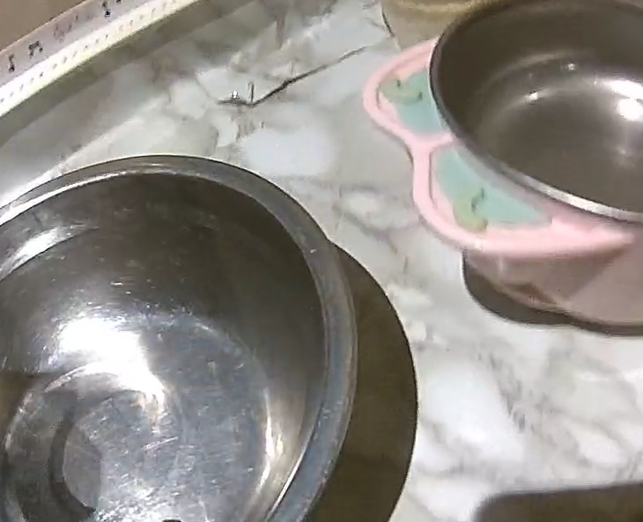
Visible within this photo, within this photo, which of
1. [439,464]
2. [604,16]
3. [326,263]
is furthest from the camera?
[604,16]

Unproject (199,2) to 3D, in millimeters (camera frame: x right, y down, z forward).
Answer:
(-60, -141, 328)

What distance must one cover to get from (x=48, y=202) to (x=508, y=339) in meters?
0.17

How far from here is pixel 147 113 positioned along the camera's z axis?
0.36 meters

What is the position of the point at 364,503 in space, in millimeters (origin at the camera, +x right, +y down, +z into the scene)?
(15, 79, 204)

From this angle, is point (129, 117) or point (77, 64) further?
point (129, 117)

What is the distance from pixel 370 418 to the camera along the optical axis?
0.730ft

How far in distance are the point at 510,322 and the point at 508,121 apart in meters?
0.08

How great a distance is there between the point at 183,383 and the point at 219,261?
41 millimetres

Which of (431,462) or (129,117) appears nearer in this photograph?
(431,462)

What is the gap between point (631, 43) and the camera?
230mm

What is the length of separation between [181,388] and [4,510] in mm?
71

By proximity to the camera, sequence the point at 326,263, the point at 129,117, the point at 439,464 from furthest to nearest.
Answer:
the point at 129,117, the point at 439,464, the point at 326,263

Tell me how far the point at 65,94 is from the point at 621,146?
270 millimetres

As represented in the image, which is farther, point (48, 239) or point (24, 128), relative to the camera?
point (24, 128)

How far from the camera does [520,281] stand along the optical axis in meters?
0.19

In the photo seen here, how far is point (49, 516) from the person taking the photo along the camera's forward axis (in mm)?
180

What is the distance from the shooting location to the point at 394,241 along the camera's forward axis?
10.55 inches

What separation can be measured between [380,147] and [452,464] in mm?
155

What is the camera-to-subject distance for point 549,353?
0.22 metres

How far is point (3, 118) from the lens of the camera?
312mm

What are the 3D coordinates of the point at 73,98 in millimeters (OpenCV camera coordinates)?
(-130, -93, 330)

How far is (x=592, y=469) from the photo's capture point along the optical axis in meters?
0.19
